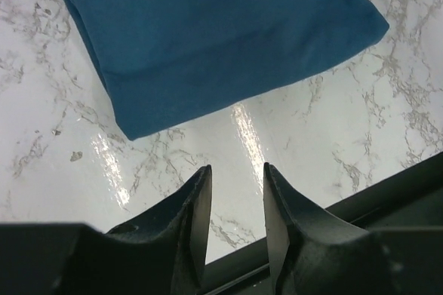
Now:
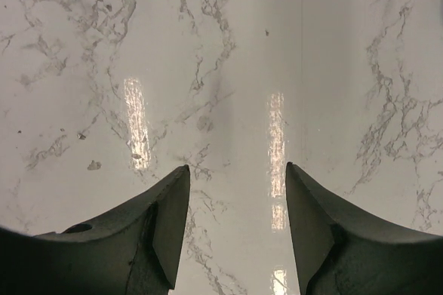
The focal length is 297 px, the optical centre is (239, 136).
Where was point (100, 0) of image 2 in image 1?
[38, 7]
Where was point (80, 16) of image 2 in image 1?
[24, 26]
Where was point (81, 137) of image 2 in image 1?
[57, 133]
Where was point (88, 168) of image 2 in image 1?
[71, 160]
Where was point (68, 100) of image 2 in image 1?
[34, 103]
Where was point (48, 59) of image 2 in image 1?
[6, 71]
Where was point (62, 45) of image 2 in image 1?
[15, 55]
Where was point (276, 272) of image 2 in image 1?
hidden
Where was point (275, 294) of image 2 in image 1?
hidden
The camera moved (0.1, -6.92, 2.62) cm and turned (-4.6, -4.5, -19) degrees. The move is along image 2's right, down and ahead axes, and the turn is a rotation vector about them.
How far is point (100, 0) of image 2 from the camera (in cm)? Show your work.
Same point in image 1: (38, 7)
Lens distortion: small
With the camera's turn undone = (38, 7) rotated by (4.6, 4.5, 19) degrees = (117, -72)
Disparity in y = -72 - 0 = -72 px
Pixels from centre = -72 - 136 = -208 px
Depth = (focal length * move down - pixels from centre * move ahead) / disparity = (297 * (-6.92) - (-208) * 2.62) / (-72) = (-2055.24 - (-544.96)) / (-72) = -1510.28 / (-72) = 21.0 cm
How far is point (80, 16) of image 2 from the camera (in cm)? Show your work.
Same point in image 1: (24, 26)
Lens distortion: small
With the camera's turn undone = (24, 26) rotated by (4.6, 4.5, 19) degrees = (99, -57)
Disparity in y = -57 - 16 = -73 px
Pixels from centre = -57 - 136 = -193 px
Depth = (focal length * move down - pixels from centre * move ahead) / disparity = (297 * (-6.92) - (-193) * 2.62) / (-73) = (-2055.24 - (-505.66)) / (-73) = -1549.58 / (-73) = 21.2 cm
